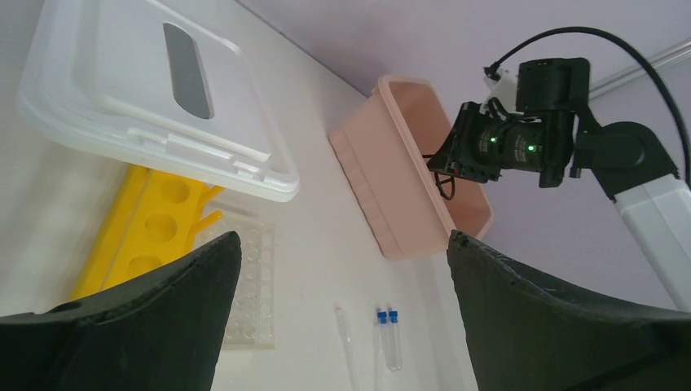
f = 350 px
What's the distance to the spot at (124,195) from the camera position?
30.8 centimeters
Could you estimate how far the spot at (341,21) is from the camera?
62.4 centimeters
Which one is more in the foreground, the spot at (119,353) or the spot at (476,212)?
the spot at (119,353)
